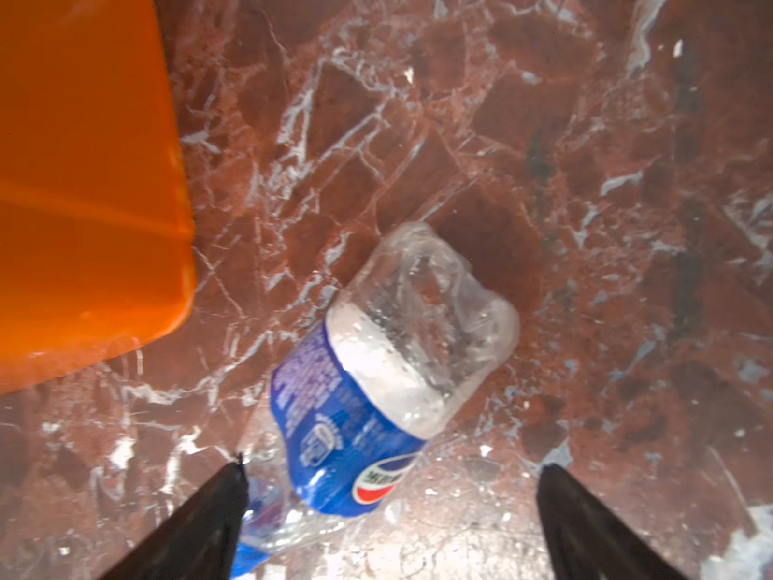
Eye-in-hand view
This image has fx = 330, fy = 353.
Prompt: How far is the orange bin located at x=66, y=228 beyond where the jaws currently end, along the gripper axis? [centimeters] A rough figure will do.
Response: 6 cm

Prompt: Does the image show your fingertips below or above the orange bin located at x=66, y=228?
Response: below

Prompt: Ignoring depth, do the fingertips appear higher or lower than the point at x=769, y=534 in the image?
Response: higher

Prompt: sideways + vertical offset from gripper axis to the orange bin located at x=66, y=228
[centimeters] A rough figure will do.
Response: left by 12 cm, up by 5 cm

